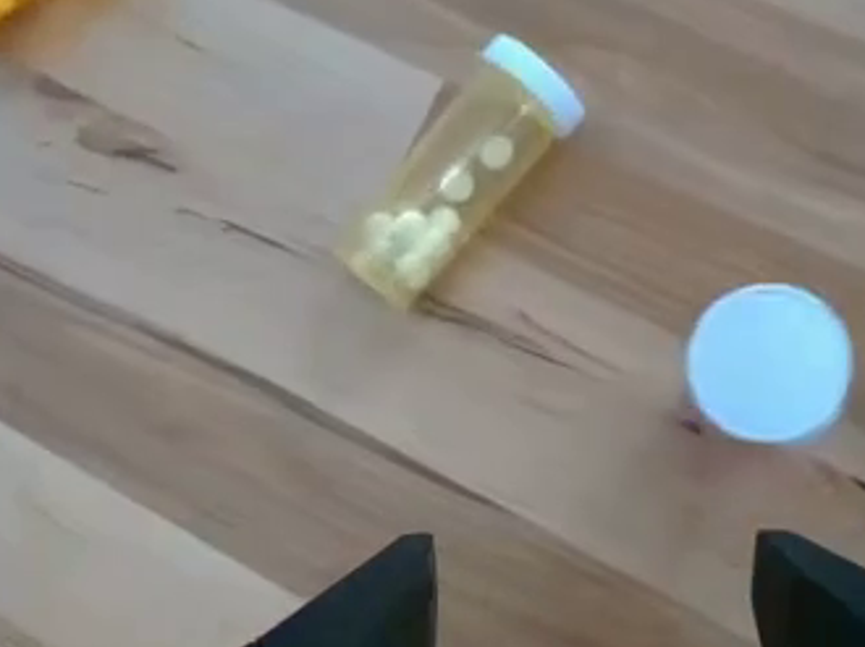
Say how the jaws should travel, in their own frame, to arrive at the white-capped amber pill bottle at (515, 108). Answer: You'd move 1.4 centimetres left, 5.4 centimetres up and 11.8 centimetres forward.
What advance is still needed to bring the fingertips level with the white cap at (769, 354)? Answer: Still 3.8 centimetres.
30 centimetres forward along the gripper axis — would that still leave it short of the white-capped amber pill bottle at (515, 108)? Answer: No.
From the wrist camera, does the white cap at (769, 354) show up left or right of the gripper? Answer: From what I can see, right.
